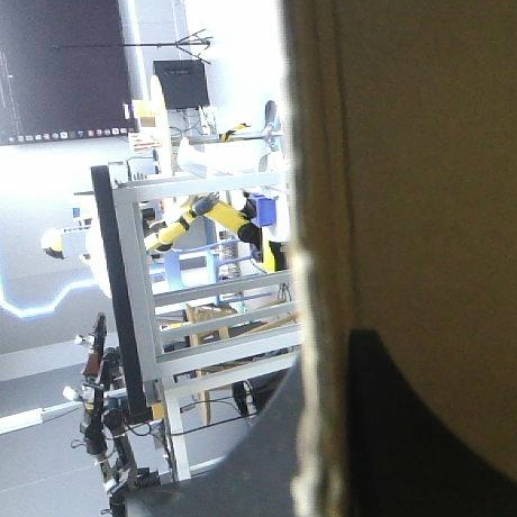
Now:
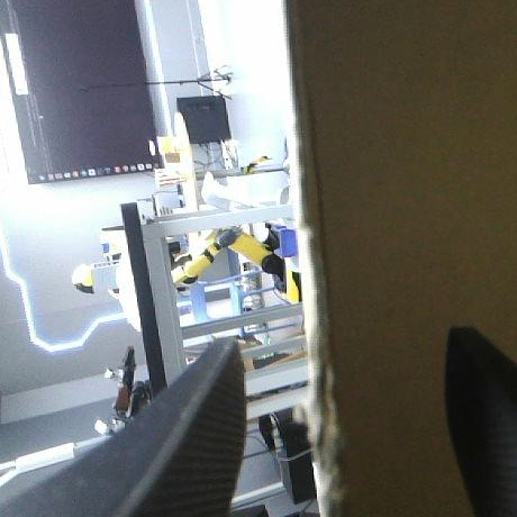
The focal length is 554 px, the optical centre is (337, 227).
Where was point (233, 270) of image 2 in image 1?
[209, 238]
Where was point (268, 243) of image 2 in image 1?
[245, 211]
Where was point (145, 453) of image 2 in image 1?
on the gripper
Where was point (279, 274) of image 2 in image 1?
[256, 243]
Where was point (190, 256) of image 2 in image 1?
[165, 223]
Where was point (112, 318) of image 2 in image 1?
[84, 284]
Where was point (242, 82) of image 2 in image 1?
[222, 47]
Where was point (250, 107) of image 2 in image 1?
[229, 73]
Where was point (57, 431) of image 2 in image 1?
[27, 396]
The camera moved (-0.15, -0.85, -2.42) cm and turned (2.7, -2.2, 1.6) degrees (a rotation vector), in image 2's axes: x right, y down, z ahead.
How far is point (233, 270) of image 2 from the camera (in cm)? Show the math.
Same point in image 1: (209, 238)
Lens distortion: small
With the camera's turn undone = (209, 238) rotated by (-2.7, 2.2, -1.6) degrees = (232, 267)
Disparity in y = 267 - 270 = -3 px, too small to triangulate
Depth ≈ 404.2 cm
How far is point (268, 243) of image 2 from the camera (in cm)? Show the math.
Same point in image 1: (245, 211)
Lens distortion: small
With the camera's turn undone = (245, 211) rotated by (-2.7, 2.2, -1.6) degrees = (267, 239)
Disparity in y = 239 - 243 = -4 px, too small to triangulate
Depth ≈ 341.1 cm
